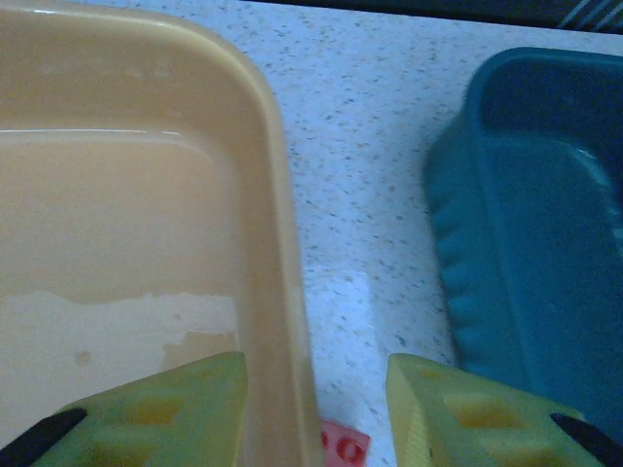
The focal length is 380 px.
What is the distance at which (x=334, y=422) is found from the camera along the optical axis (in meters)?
0.174

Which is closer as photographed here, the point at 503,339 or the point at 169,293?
the point at 503,339

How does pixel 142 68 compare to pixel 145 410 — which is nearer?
pixel 145 410

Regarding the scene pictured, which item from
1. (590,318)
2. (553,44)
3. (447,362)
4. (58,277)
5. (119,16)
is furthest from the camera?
(553,44)

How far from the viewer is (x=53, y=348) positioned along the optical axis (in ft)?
0.508

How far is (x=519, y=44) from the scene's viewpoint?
0.285 meters

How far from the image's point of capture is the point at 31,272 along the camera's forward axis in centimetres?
16.1

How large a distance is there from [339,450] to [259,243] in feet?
0.305

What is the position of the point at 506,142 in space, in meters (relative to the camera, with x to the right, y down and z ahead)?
(0.124, -0.058, 0.239)

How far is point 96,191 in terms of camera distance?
178 millimetres

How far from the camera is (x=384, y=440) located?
0.177m

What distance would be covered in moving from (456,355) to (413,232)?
0.069 meters

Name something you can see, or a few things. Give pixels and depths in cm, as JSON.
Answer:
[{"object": "orange-yellow tray", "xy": [117, 214], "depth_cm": 17.7}]

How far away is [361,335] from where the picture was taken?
0.189m

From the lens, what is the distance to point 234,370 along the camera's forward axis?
8.0 cm

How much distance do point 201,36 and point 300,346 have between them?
0.122m

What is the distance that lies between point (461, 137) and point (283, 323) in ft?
0.375

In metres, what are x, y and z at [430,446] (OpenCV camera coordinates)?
(0.020, 0.035, 0.062)
